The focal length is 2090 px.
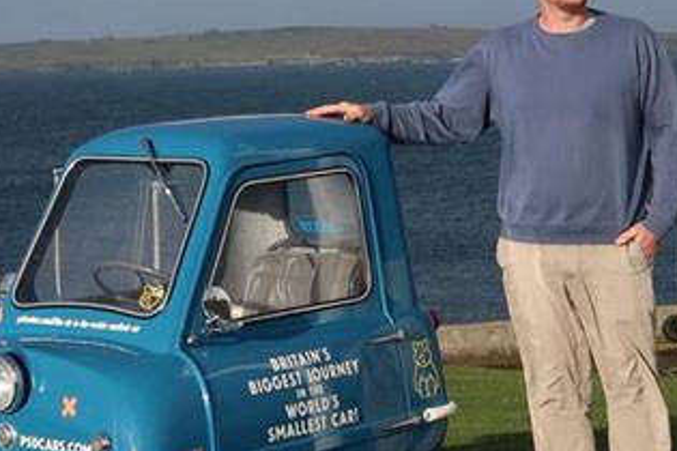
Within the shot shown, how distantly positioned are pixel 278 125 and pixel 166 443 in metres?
1.64

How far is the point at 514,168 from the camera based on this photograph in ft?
28.3

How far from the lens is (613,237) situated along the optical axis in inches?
331

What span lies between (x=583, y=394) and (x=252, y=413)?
1.52 metres

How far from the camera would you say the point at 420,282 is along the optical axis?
190ft

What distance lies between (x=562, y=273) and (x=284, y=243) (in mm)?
1139

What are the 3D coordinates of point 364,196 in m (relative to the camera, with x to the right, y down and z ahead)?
(0.11, -0.12, 8.78)

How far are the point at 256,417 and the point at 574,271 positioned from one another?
147cm

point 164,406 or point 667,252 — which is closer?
point 164,406

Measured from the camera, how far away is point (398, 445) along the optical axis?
869 centimetres

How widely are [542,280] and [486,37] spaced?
1.07 metres

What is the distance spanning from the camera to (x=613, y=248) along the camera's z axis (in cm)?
840

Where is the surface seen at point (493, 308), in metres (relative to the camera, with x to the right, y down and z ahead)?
(3.89, 2.08, 52.81)

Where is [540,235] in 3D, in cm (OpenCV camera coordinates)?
(82, 4, 852)

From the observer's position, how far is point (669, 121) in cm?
837

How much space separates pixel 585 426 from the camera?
8705mm

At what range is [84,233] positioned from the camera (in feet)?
28.3

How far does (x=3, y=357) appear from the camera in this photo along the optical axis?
313 inches

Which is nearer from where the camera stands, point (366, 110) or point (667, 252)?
point (366, 110)

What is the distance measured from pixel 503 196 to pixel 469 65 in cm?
59
